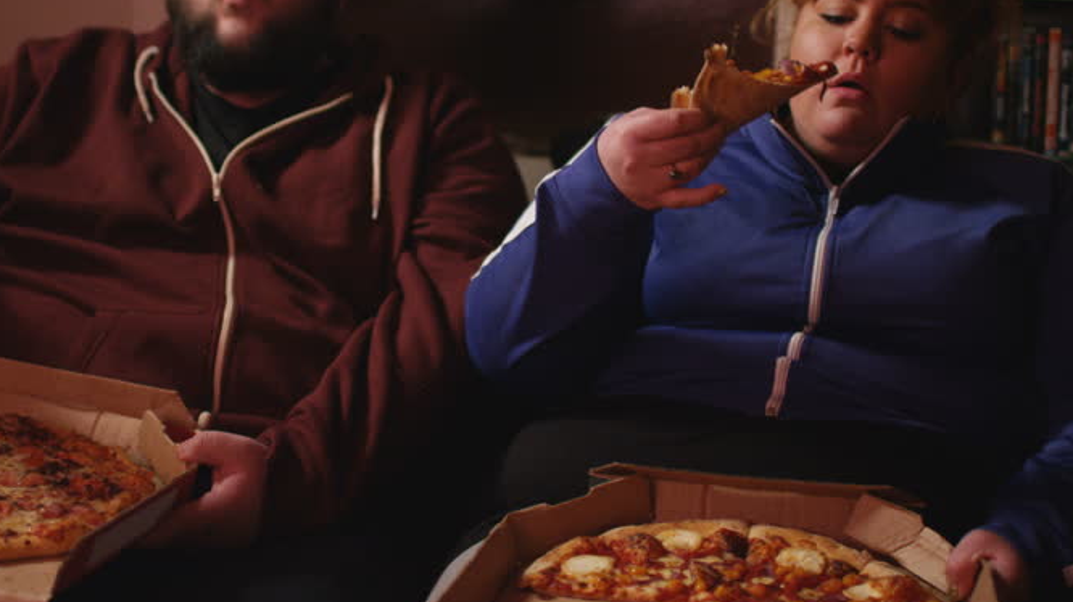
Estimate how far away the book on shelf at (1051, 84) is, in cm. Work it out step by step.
Edges: (1054, 28), (1050, 155)
Actual span ≈ 23.7 cm
Apparent span = √((1054 - 1050)² + (155 - 28)²) = 127 px
Focal length ≈ 1320 px
Distance = focal length × actual span / apparent span = 1320 × 23.7 / 127 = 246.3 cm
